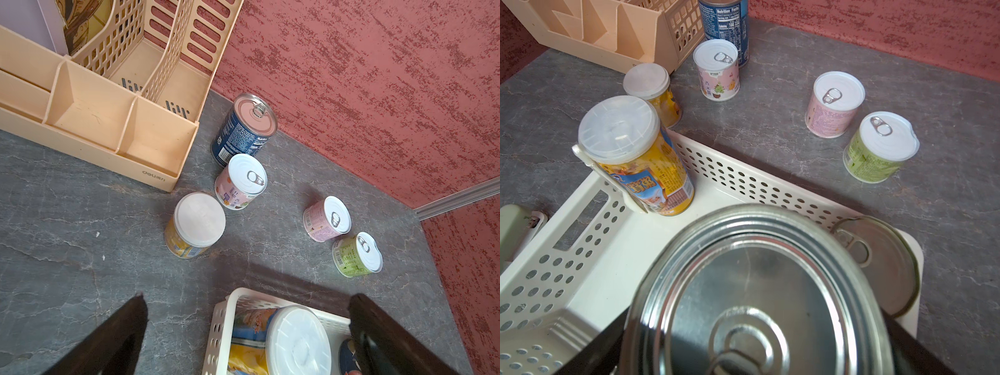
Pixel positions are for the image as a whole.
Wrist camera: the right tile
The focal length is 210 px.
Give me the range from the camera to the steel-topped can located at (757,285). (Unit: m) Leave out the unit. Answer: 0.077
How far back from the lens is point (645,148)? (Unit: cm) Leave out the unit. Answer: 18.1
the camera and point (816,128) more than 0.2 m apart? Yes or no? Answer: yes
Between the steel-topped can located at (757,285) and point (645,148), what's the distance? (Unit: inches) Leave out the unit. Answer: 6.0
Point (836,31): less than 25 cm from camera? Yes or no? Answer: no
